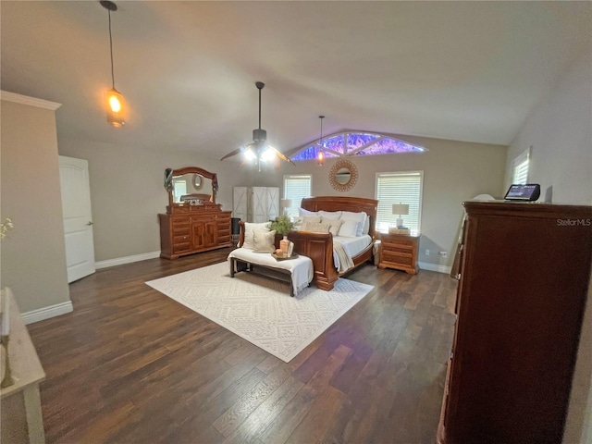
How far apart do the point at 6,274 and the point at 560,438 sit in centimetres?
466

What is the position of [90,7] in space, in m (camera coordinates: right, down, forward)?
(-1.72, -1.79, 2.04)

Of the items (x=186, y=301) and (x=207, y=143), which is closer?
(x=186, y=301)

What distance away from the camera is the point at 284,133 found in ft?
18.1

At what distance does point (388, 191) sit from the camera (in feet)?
17.7

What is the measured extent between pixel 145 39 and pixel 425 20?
255 cm

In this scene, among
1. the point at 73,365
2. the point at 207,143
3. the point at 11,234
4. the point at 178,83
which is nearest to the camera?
the point at 73,365

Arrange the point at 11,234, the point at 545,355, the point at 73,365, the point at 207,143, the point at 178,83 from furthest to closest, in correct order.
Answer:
the point at 207,143, the point at 178,83, the point at 11,234, the point at 73,365, the point at 545,355

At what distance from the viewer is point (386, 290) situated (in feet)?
12.6

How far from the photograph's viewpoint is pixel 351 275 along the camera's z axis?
15.1ft

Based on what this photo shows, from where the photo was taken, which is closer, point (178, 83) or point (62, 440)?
point (62, 440)

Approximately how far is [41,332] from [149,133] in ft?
11.5

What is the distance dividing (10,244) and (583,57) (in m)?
4.97

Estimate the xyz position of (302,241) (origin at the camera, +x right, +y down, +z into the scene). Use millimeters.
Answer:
(98, 325, 3979)

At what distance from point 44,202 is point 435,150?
6.07 m

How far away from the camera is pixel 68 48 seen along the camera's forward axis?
248 centimetres

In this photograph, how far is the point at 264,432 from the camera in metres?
1.54

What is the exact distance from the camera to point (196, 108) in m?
4.02

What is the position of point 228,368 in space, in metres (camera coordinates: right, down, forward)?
(-0.58, 1.26, 2.10)

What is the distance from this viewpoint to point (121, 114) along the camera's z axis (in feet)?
6.86

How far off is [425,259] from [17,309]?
5.66 m

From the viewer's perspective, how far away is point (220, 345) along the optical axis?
241 centimetres

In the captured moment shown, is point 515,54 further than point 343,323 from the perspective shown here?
No
